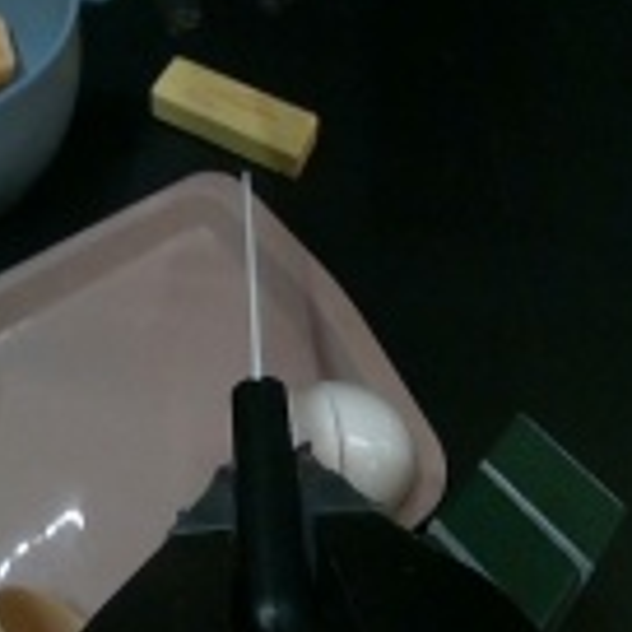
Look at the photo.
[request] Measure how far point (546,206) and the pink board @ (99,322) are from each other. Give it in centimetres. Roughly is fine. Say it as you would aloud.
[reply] Twenty-one centimetres
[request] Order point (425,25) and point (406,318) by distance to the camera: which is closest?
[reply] Point (406,318)
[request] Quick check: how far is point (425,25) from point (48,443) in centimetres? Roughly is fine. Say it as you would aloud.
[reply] Twenty-eight centimetres
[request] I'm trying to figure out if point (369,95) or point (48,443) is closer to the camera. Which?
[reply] Point (48,443)
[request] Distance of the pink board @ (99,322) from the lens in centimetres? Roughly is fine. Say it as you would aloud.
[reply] Twenty-nine centimetres
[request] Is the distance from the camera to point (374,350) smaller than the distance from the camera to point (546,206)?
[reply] Yes
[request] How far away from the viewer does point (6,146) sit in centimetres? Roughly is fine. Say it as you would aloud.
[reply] Thirty centimetres
